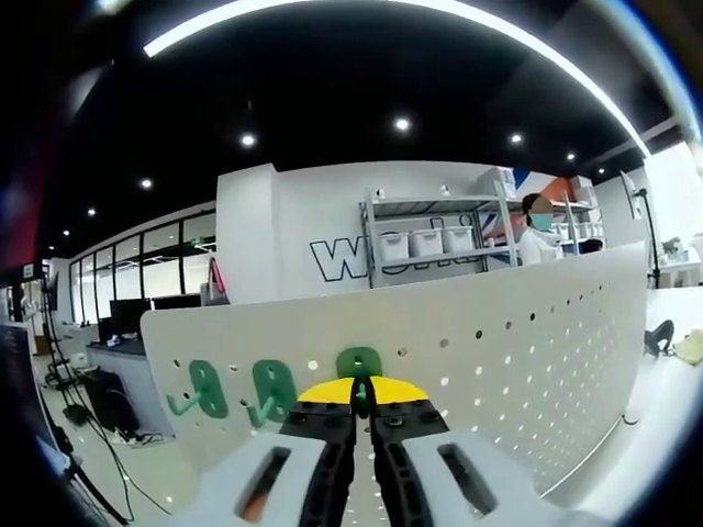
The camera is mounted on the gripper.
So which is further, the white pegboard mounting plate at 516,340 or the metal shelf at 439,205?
The metal shelf

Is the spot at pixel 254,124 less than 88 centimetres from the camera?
No

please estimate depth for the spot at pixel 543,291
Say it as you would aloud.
Thirteen centimetres

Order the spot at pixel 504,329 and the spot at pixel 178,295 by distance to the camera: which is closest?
The spot at pixel 504,329

